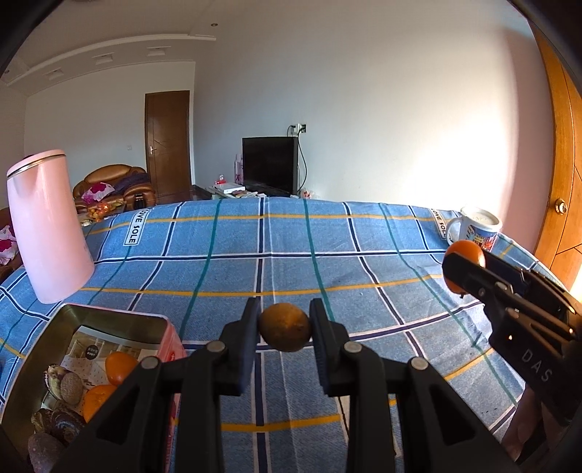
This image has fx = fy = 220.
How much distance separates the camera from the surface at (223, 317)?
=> Around 218 millimetres
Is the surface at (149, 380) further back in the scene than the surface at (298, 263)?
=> No
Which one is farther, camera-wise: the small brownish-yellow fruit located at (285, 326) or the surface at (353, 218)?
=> The surface at (353, 218)
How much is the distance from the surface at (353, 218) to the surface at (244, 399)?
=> Around 334 millimetres
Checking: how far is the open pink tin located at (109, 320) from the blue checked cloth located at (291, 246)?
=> Around 267 millimetres
